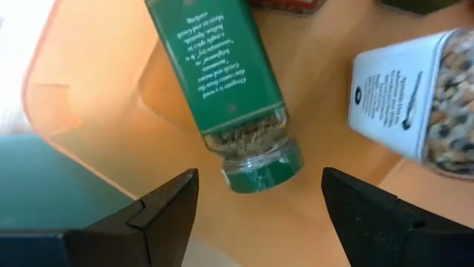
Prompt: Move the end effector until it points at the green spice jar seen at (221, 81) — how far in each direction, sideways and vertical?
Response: left: 1.8cm and up: 4.1cm

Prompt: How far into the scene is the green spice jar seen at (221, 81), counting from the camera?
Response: 11.0cm

